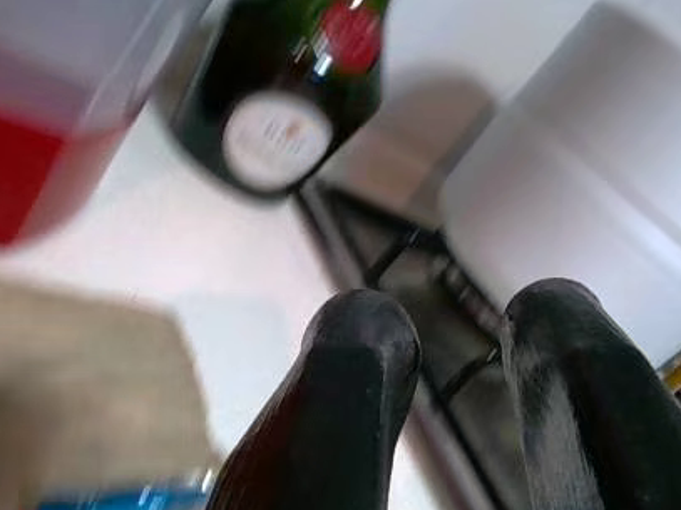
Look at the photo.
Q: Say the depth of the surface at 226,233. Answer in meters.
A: 0.353 meters
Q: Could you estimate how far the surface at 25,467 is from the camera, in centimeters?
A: 18.1 centimeters
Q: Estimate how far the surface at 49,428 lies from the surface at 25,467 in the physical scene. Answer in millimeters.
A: 15 millimeters
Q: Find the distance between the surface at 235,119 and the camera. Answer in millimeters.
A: 381 millimeters
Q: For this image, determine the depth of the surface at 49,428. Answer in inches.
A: 7.7 inches
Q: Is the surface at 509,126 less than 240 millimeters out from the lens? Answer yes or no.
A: no
